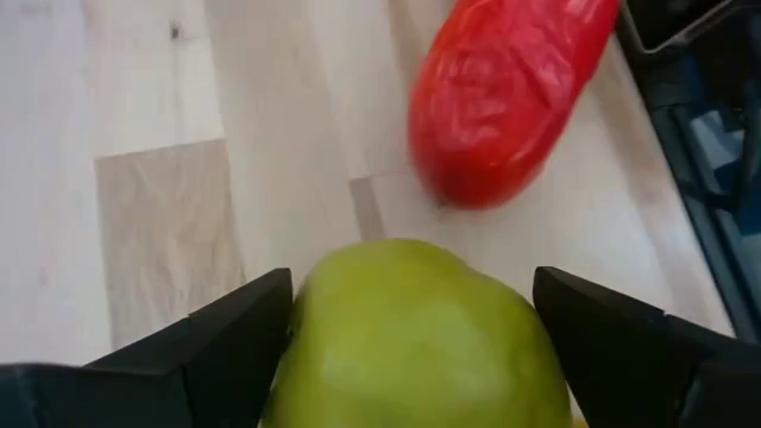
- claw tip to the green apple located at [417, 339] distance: 1.2 inches
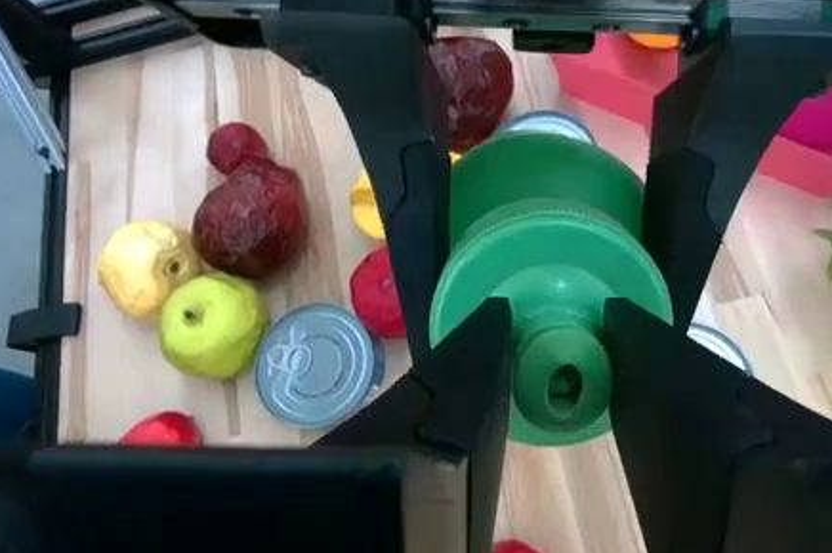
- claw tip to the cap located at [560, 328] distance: 0.4 inches
